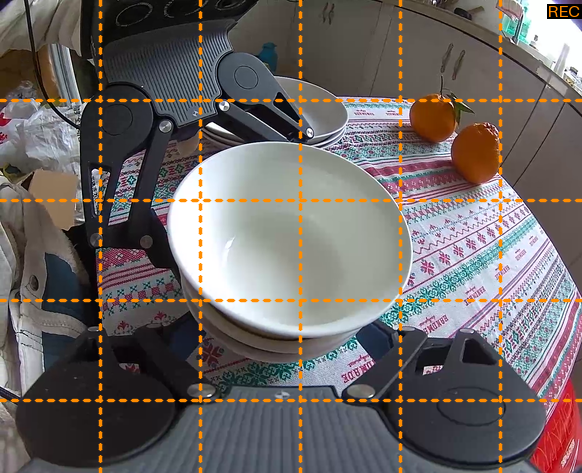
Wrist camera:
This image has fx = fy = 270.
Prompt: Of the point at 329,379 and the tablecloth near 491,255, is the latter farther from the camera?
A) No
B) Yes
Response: B

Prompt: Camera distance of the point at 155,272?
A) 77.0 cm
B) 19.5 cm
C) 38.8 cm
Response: B

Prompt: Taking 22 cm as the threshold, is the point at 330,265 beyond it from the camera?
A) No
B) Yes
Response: A

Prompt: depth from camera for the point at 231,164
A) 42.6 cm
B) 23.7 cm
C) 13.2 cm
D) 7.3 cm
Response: C

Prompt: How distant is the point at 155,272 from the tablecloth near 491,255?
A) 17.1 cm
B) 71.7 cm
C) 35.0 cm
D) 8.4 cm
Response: C

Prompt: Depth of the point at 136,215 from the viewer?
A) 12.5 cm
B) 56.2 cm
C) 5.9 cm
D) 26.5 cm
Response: A

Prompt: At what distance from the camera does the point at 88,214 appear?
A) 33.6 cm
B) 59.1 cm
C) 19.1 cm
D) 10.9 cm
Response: D

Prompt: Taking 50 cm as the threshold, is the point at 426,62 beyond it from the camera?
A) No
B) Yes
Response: B

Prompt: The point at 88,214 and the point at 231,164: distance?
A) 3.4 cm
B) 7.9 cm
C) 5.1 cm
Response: B

